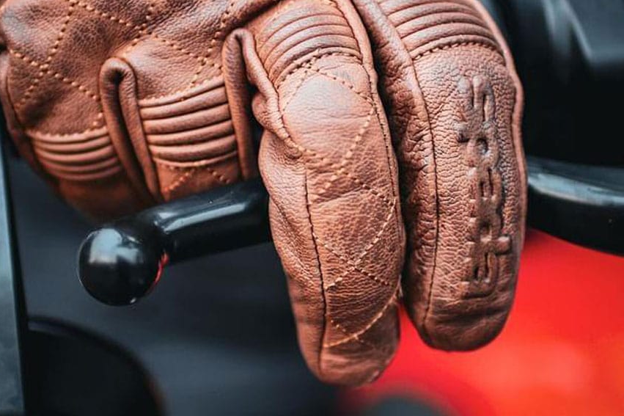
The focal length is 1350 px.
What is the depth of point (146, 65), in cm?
33.0
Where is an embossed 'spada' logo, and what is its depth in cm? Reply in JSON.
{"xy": [481, 187], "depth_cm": 31.9}
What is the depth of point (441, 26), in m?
0.327
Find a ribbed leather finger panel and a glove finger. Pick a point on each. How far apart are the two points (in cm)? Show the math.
Ribbed leather finger panel: at (436, 22), depth ≈ 32.8 cm
Glove finger: at (328, 182), depth ≈ 31.0 cm
Gap across the image ≈ 4.6 cm
Depth gap = 32.8 - 31.0 = 1.8 cm
Distance = sqrt(gap across the image^2 + depth gap^2) = sqrt(4.6^2 + 1.8^2) = 4.9 cm
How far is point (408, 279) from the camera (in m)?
0.333
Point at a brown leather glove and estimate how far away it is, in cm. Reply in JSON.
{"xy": [232, 12], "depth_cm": 32.9}
